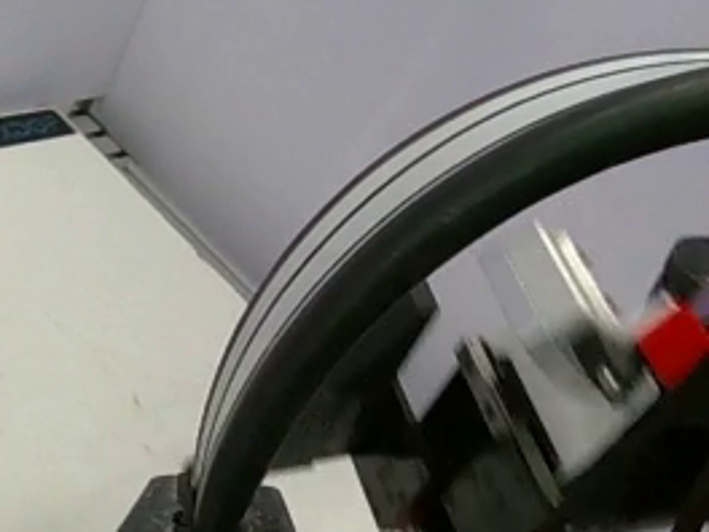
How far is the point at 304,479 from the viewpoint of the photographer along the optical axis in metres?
0.742

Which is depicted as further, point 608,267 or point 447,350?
point 447,350

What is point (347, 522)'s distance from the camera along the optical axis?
0.733 metres

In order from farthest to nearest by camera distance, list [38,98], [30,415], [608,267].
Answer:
[38,98]
[608,267]
[30,415]

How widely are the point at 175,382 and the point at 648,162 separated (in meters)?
0.359

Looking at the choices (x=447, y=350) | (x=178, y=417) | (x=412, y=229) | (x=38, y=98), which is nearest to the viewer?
(x=412, y=229)

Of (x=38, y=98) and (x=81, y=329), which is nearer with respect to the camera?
(x=81, y=329)

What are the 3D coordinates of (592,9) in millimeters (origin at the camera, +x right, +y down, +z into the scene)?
(156, -168, 740)

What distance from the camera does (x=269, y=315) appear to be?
0.128 m

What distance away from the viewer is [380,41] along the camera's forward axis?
82.6 centimetres

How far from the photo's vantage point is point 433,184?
117 mm

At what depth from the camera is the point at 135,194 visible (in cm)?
89.2

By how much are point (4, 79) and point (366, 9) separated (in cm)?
29.8

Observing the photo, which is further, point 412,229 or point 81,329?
point 81,329

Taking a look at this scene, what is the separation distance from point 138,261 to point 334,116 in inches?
7.65

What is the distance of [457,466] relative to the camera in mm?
393

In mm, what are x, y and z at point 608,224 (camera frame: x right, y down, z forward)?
(177, -27, 766)

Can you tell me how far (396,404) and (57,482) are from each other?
0.305 metres

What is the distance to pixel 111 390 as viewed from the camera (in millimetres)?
709

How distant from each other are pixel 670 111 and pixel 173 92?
861 millimetres

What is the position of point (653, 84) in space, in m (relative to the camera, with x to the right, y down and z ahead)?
(0.031, -0.019, 0.116)

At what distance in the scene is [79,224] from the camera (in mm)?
823
